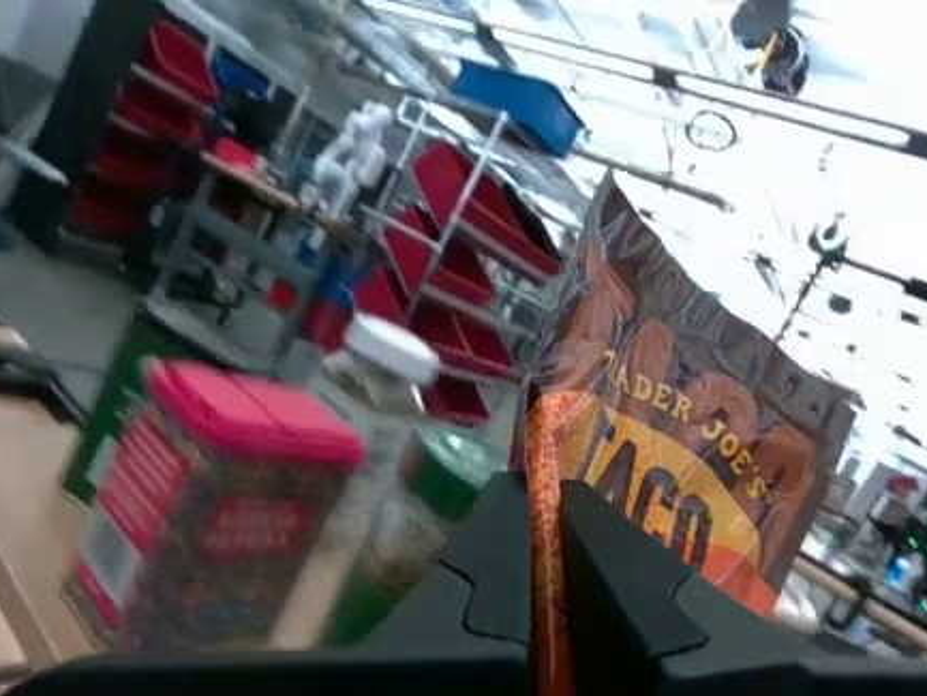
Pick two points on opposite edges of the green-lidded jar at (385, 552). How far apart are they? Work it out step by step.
Actual size: about 6.2 cm
Edges: (323, 637), (470, 437)
Apparent size = sqrt((470 - 323)^2 + (637 - 437)^2) = 248 px
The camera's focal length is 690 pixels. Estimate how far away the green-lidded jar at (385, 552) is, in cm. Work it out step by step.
Depth = focal length * actual size / apparent size = 690 * 6.2 / 248 = 17.2 cm
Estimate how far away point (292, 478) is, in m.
0.218
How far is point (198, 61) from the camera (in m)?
4.364
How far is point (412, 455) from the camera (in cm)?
17.4
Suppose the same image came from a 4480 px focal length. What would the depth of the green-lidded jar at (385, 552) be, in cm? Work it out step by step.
Depth = focal length * actual size / apparent size = 4480 * 6.2 / 248 = 112.0 cm
